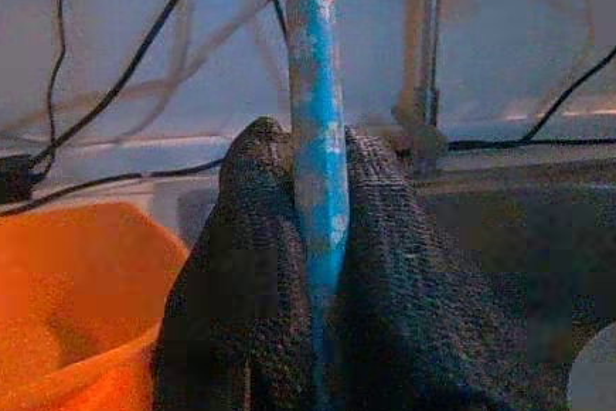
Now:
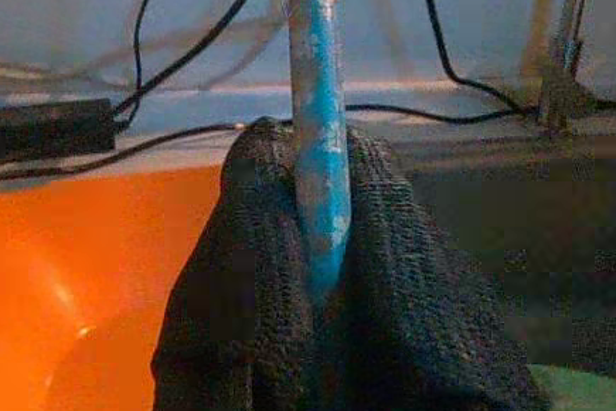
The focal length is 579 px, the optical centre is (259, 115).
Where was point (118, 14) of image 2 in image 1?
[34, 80]
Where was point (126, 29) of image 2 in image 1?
[41, 92]
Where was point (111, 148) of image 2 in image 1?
[27, 198]
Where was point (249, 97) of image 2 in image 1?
[153, 149]
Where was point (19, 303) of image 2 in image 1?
out of view
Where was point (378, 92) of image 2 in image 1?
hidden
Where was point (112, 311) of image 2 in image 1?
out of view
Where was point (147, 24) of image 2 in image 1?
[59, 88]
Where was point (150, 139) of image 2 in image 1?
[63, 188]
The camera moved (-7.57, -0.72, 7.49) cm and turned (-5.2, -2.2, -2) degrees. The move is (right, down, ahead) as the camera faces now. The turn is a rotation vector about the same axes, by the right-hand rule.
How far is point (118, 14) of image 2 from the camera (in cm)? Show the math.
In image 1: (34, 80)
Lens distortion: small
With the camera's turn undone = (34, 80) rotated by (5.2, 2.2, 2) degrees = (59, 20)
Parallax in x = 59 - 118 = -59 px
Pixels from centre = 59 - 259 = -200 px
Depth = (focal length * move right - pixels from centre * move ahead) / parallax = (579 * (-7.57) - (-200) * 7.49) / (-59) = (-4383.03 - (-1498)) / (-59) = -2885.03 / (-59) = 48.9 cm
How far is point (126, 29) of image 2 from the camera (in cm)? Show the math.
In image 1: (41, 92)
Lens distortion: small
With the camera's turn undone = (41, 92) rotated by (5.2, 2.2, 2) degrees = (66, 33)
Parallax in x = 66 - 126 = -60 px
Pixels from centre = 66 - 259 = -193 px
Depth = (focal length * move right - pixels from centre * move ahead) / parallax = (579 * (-7.57) - (-193) * 7.49) / (-60) = (-4383.03 - (-1445.57)) / (-60) = -2937.46 / (-60) = 49.0 cm
